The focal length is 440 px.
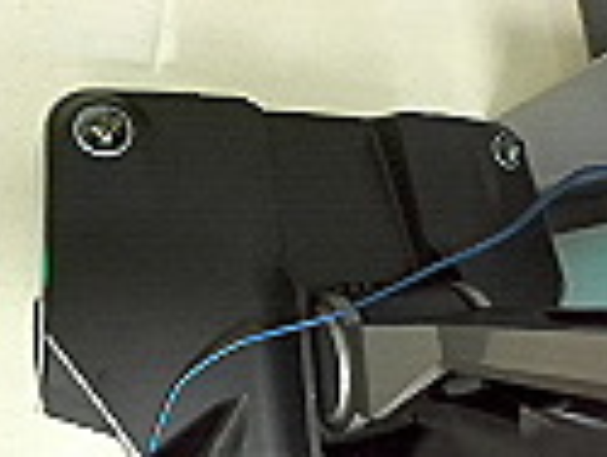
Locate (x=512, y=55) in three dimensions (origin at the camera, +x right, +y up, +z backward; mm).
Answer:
(522, 432, -1098)

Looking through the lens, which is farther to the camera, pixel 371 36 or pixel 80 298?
pixel 371 36

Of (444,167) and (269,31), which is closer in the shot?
(444,167)

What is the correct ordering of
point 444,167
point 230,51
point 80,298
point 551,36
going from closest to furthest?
point 80,298 < point 444,167 < point 230,51 < point 551,36

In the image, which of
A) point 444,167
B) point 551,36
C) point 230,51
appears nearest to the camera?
point 444,167

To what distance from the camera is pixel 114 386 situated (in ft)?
1.290

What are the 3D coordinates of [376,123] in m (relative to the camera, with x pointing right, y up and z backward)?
(0.102, 0.147, -0.619)

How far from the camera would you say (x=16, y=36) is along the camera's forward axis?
684 millimetres

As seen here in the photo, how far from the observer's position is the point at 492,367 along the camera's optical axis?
0.257 meters

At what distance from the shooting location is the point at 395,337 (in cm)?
32.5

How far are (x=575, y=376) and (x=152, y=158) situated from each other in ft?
1.300

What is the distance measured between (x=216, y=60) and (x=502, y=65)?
2.330 ft

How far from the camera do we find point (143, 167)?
44.3 centimetres

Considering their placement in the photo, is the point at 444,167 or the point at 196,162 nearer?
the point at 196,162

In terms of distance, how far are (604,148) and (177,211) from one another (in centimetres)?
70.2

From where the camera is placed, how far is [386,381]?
12.96 inches

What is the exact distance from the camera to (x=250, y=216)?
0.460 metres

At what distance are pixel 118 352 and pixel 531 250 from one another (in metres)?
0.546

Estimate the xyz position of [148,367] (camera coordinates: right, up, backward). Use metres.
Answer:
(-0.142, -0.127, -0.404)

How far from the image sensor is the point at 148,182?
0.441 m

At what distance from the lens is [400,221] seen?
0.574 metres

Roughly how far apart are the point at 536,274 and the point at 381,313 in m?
0.350

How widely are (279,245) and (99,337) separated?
0.615ft
